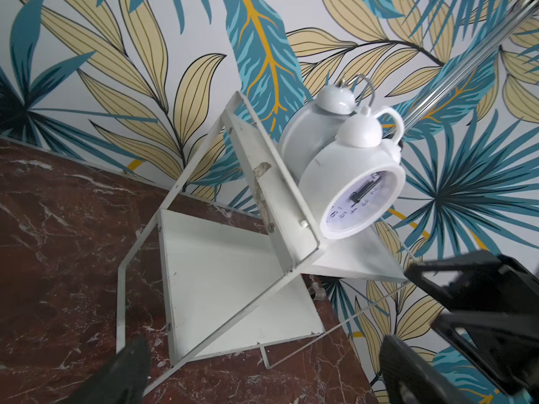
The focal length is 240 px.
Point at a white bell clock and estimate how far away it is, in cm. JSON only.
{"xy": [340, 159], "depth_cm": 19.9}
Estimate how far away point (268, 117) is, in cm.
65.7
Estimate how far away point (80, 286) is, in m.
0.377
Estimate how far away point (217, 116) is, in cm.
59.9
